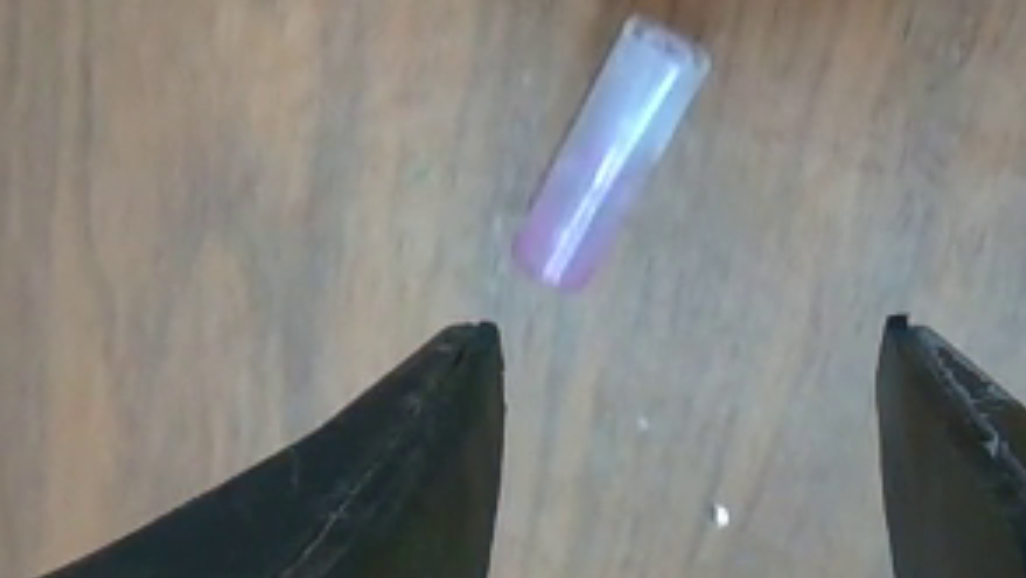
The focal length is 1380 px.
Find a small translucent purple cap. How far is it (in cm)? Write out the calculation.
Location: (611, 152)
Edge pixels: (543, 283), (674, 31)
Size in the image = √((674 − 543)² + (283 − 31)²) = 284 px
Physical size ≈ 4.0 cm
Distance = focal length × physical size ÷ size in the image = 1380 × 4.0 ÷ 284 = 19.4 cm
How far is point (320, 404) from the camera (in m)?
0.219
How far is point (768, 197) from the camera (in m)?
0.200
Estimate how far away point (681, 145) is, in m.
0.197
